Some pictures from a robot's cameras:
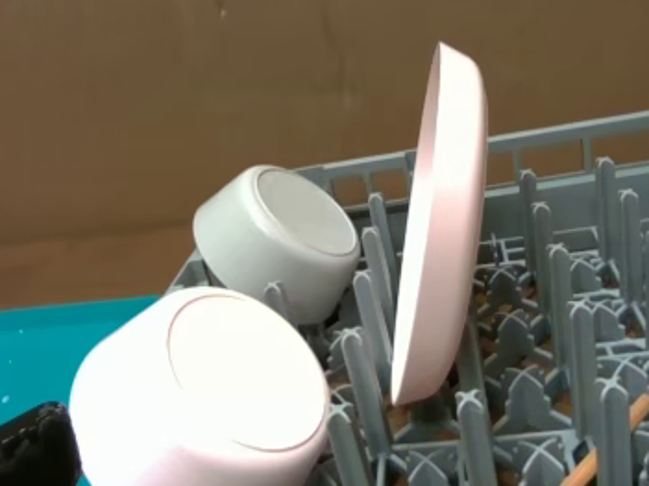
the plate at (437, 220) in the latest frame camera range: 22.9 cm.
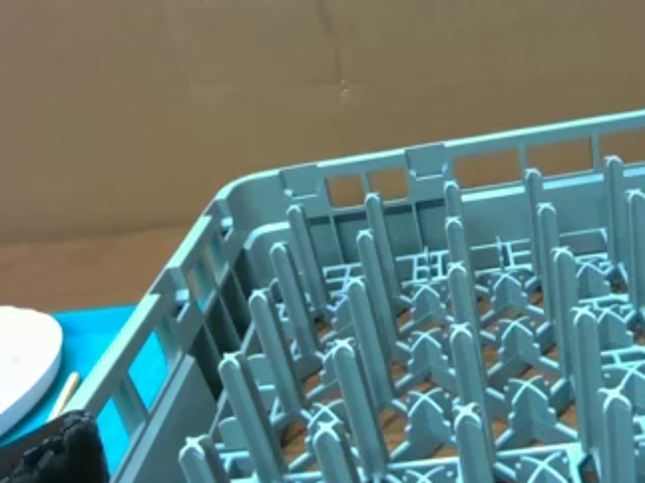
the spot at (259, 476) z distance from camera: 33.1 cm.
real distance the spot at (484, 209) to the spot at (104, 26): 41.1 cm.
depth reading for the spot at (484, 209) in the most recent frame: 47.4 cm.
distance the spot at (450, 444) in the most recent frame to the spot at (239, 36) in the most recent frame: 42.8 cm.
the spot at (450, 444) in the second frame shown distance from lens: 33.5 cm.
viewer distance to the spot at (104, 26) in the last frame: 64.0 cm.
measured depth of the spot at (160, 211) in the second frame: 73.2 cm.
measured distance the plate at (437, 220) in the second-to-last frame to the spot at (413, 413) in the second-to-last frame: 15.0 cm.
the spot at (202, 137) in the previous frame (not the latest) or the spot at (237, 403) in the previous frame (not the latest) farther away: The spot at (202, 137) in the previous frame (not the latest).
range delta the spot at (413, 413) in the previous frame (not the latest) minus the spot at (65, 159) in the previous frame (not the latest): -39.9 cm.
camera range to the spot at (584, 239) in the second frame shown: 45.8 cm.
